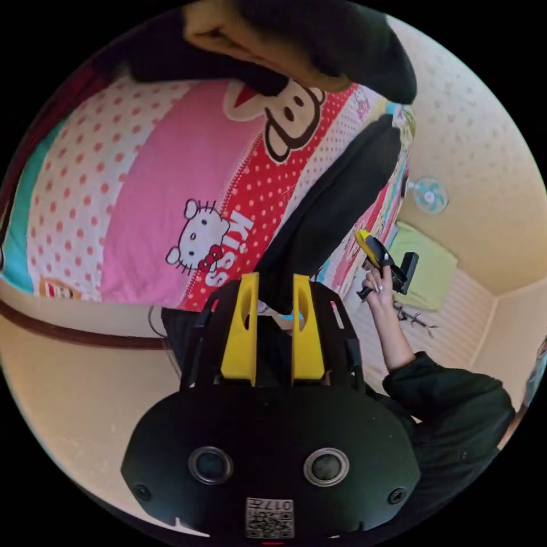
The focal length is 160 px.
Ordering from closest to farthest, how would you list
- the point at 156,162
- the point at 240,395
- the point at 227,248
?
1. the point at 240,395
2. the point at 156,162
3. the point at 227,248

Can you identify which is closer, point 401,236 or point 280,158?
point 280,158

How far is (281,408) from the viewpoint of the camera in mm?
45

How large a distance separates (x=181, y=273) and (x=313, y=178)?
0.310 metres

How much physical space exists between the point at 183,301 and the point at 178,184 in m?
0.170

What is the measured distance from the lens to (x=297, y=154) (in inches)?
9.43

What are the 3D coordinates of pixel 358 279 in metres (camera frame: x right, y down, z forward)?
(0.540, 0.001, 0.973)

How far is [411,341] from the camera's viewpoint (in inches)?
83.58

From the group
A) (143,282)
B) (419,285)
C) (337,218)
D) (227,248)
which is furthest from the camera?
(419,285)

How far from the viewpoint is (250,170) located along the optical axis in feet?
0.654

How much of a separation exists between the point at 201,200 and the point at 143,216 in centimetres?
7.3

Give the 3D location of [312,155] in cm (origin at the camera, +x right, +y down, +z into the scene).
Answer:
(7.4, -24.9, 26.1)

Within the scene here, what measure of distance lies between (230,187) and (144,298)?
0.648 ft

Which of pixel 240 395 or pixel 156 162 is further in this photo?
pixel 156 162

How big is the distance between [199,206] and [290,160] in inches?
7.11

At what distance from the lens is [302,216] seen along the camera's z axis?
319mm

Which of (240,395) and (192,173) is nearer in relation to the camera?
(240,395)

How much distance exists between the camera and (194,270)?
8.29 inches

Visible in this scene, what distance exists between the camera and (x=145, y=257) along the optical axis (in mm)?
154

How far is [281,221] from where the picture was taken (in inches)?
11.29

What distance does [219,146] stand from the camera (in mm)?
153

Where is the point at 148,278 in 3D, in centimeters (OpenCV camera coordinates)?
(-16.6, 0.0, 17.0)

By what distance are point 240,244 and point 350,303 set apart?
3.133ft
